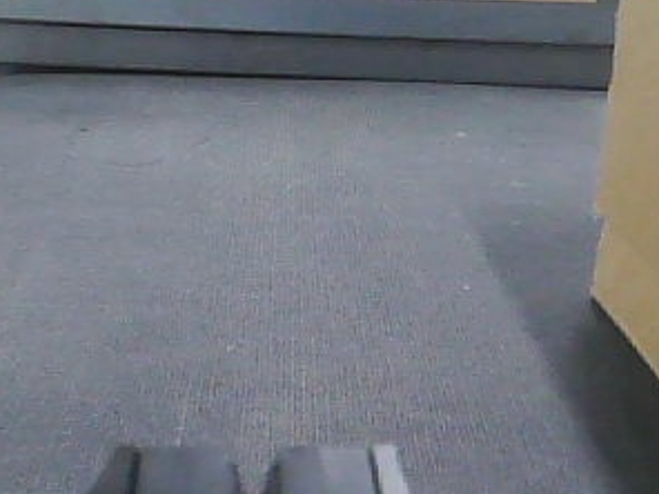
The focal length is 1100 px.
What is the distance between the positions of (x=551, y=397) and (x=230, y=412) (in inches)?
5.45

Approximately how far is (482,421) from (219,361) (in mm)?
120

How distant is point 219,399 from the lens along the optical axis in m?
0.47

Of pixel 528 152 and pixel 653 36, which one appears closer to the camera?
pixel 653 36

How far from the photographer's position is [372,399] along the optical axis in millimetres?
475

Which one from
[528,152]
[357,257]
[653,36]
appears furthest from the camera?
[528,152]

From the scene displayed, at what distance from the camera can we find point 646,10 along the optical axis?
0.49m

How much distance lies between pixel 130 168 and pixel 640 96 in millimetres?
383

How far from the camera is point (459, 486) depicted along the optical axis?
419mm

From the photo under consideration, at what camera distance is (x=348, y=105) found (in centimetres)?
95.0

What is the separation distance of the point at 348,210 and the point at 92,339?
9.41 inches

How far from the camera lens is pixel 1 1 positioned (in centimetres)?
97.3

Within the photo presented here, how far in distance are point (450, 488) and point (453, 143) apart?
475mm

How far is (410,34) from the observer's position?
100.4 cm

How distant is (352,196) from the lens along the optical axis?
2.396ft

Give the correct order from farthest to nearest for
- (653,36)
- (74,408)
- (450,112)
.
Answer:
1. (450,112)
2. (653,36)
3. (74,408)

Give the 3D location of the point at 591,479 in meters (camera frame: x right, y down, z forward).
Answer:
(0.097, 0.087, 0.429)

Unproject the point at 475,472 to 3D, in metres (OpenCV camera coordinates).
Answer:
(0.055, 0.085, 0.428)

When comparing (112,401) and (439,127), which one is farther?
(439,127)

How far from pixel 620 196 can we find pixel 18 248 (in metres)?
0.33

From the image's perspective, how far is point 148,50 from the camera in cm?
100.3

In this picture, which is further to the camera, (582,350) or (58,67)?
(58,67)

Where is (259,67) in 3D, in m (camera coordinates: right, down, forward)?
(-0.065, -0.168, 1.019)
